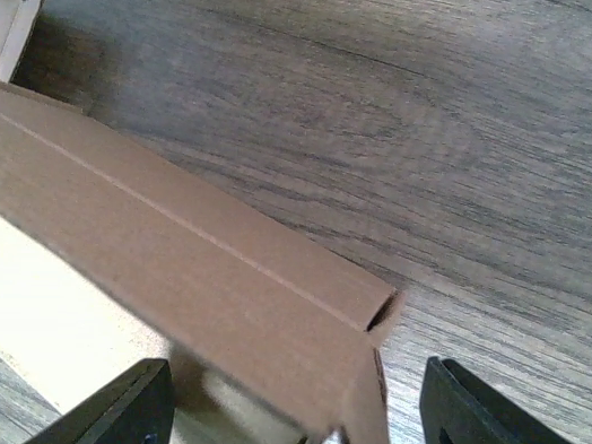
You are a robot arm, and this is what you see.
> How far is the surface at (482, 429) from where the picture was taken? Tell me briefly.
Its depth is about 2.7 inches.
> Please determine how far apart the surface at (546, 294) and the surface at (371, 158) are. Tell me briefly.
Around 3.4 inches, point to point.
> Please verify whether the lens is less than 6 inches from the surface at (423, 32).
no
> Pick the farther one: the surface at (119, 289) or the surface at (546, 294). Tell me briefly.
The surface at (546, 294) is deeper.
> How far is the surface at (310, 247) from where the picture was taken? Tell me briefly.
Somewhere near 7.0 inches.
